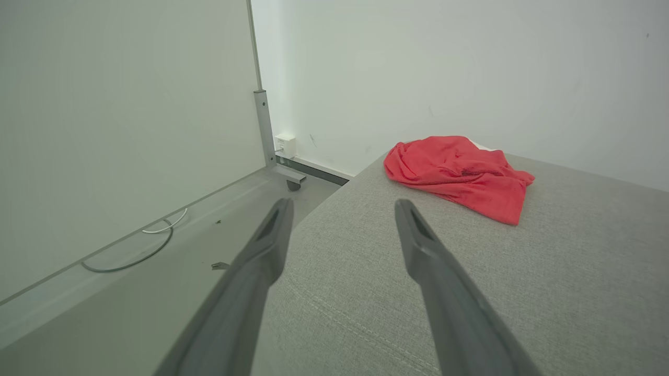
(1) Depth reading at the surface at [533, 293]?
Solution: 23.3 centimetres.
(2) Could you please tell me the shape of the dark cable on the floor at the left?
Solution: Curved, like an arc.
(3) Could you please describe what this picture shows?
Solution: A crumpled red cloth lies on a grey fabric-like surface near a white wall, with two dark gripper fingers in the foreground and a white panel standing on the left.
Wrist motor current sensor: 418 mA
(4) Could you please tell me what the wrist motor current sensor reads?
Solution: The wrist motor current sensor reads 418 mA.
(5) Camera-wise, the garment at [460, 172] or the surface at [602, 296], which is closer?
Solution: The surface at [602, 296].
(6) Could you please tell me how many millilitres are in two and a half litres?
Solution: 2,500 millilitres.
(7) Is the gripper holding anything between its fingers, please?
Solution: No, there is nothing held between the gripper's fingers.
